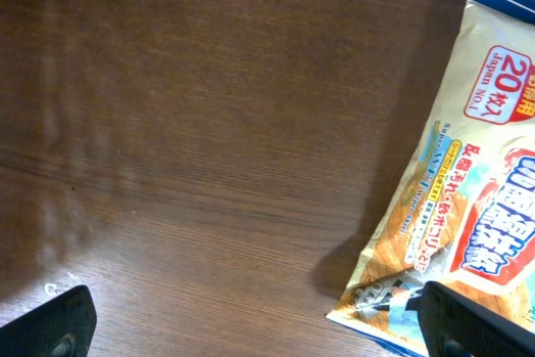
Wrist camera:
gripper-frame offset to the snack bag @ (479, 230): 12.9 centimeters right, then 3.6 centimeters down, then 9.1 centimeters forward.
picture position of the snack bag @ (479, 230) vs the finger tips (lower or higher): Higher.
